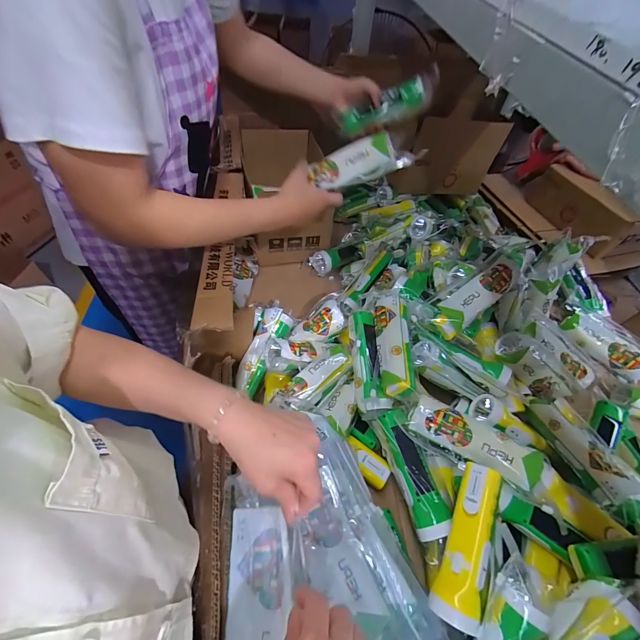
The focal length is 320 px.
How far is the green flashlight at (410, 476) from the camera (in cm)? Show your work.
Edge pixels: (388, 410), (441, 539)
True span ≈ 19.9 cm
Span in the image = √((441 - 388)² + (539 - 410)²) = 139 px
Distance = focal length · true span / span in the image = 320 · 19.9 / 139 = 45.8 cm
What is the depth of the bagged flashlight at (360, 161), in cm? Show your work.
Edge pixels: (325, 190), (426, 150)
True span ≈ 17.7 cm
Span in the image = √((426 - 325)² + (190 - 150)²) = 109 px
Distance = focal length · true span / span in the image = 320 · 17.7 / 109 = 52.0 cm
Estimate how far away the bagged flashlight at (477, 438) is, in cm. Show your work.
Edge pixels: (411, 410), (541, 475)
True span ≈ 20.7 cm
Span in the image = √((541 - 411)² + (475 - 410)²) = 145 px
Distance = focal length · true span / span in the image = 320 · 20.7 / 145 = 45.7 cm
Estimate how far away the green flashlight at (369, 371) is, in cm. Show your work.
Edge pixels: (354, 312), (377, 415)
True span ≈ 17.2 cm
Span in the image = √((377 - 354)² + (415 - 312)²) = 106 px
Distance = focal length · true span / span in the image = 320 · 17.2 / 106 = 51.9 cm
